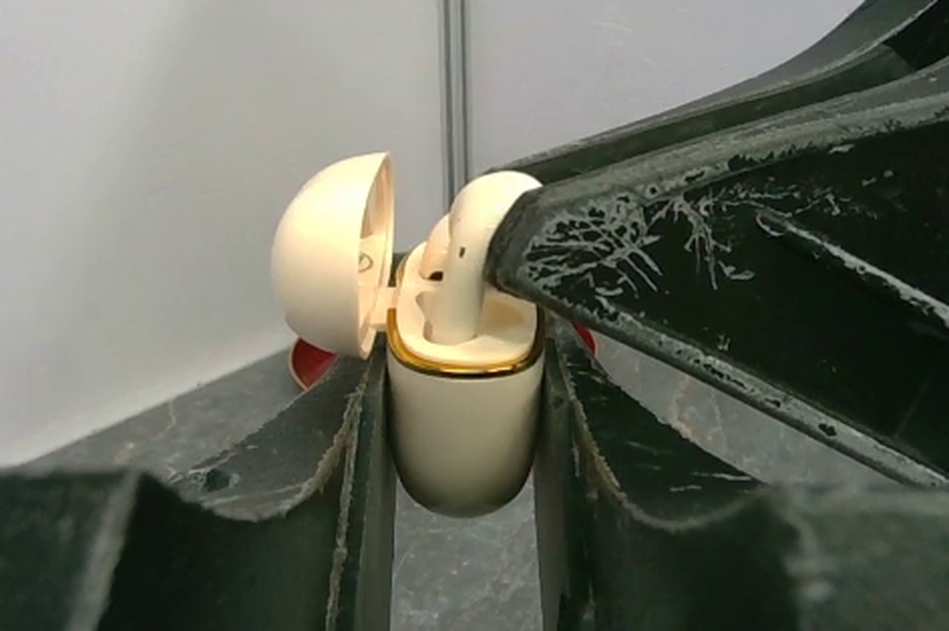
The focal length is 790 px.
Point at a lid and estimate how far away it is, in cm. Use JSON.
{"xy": [334, 236], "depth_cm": 11.7}
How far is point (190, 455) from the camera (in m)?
0.647
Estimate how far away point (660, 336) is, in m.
0.106
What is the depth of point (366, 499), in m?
0.087
